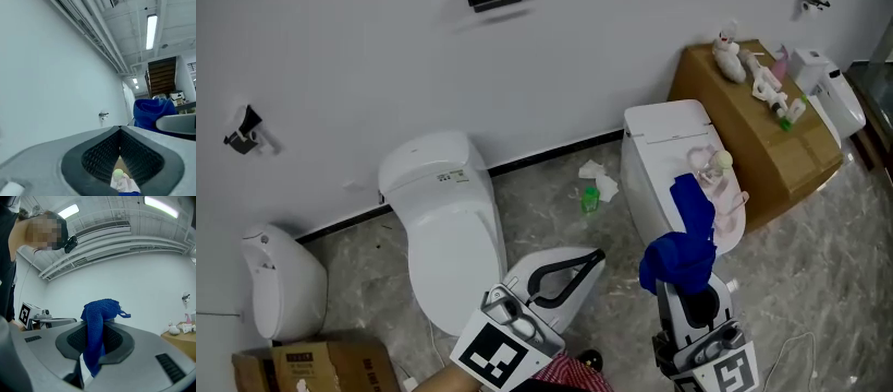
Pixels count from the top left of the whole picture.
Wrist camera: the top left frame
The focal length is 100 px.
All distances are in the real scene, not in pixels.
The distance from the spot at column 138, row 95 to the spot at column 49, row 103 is 13 ft.
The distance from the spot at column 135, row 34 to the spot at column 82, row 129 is 8 ft.
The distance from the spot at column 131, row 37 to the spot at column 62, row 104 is 8 ft.
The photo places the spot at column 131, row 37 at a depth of 7 ft.
